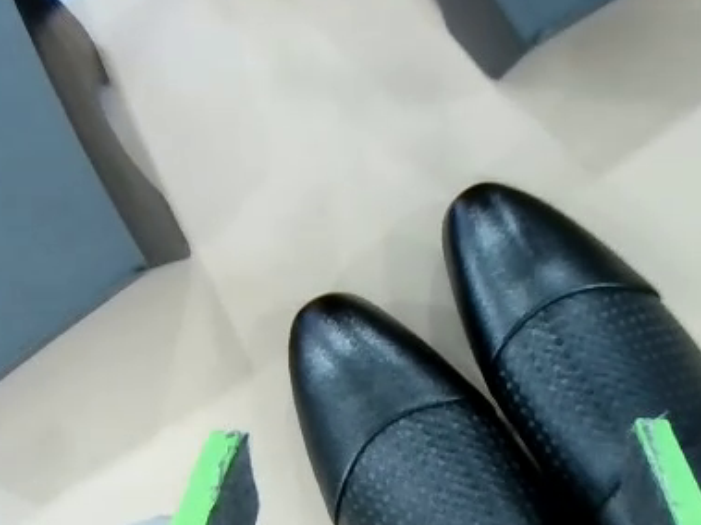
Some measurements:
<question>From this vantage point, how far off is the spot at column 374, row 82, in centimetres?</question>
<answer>roughly 32.8 centimetres</answer>
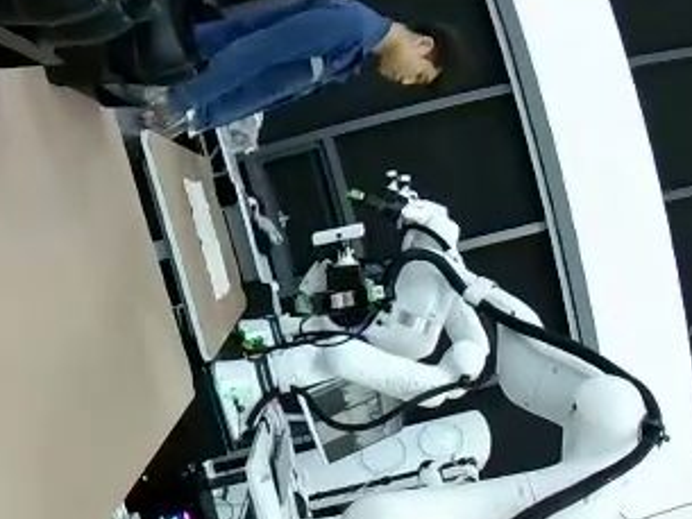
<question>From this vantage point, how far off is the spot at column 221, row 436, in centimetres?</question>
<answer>roughly 203.2 centimetres</answer>
